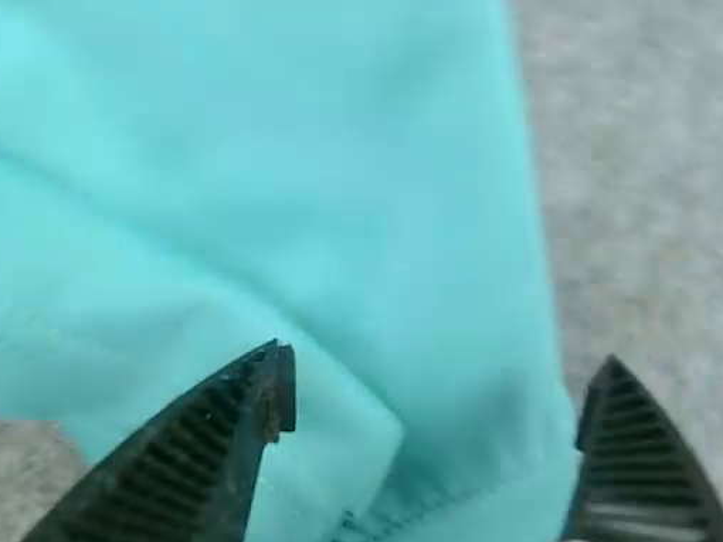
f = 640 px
### How far is point x=233, y=378 from me, looking through this camera (centimetres)? Round it. Write numbers in words.
Eleven centimetres

### Relative to the camera, is point x=41, y=467 nearer than point x=311, y=7?
No

### Checking: how far is the teal shirt near x=244, y=156 from my camera right now (centimetres)? Round it. Write numbers in words.
Fourteen centimetres

### If I'm looking through this camera, how far away is point x=461, y=30 (centimetres)? Round it. Write numbers in words.
Fourteen centimetres

### Can you tell me which is farther away, point x=651, y=153 or point x=48, y=36?
Point x=651, y=153

### 3 centimetres — is point x=669, y=521 closer than that to the camera?
No

### In three-dimensional space, how far apart are point x=48, y=36 and the teal shirt near x=244, y=156 (centimetres)? Round it. Write numbers in words.
Four centimetres

